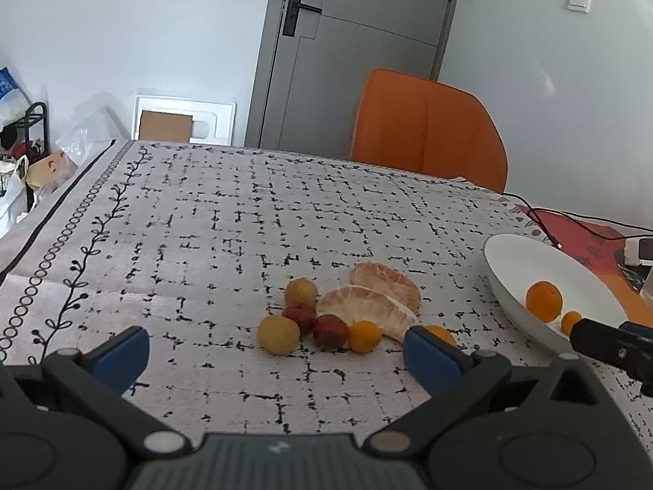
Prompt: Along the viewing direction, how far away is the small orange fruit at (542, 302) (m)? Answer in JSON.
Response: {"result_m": 0.310}

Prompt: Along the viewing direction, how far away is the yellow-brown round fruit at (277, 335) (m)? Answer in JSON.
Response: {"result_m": 0.248}

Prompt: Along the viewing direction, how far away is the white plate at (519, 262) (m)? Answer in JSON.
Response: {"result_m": 0.395}

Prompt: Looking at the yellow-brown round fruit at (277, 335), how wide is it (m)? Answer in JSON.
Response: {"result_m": 0.029}

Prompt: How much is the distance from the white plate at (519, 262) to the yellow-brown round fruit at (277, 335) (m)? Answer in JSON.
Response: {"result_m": 0.325}

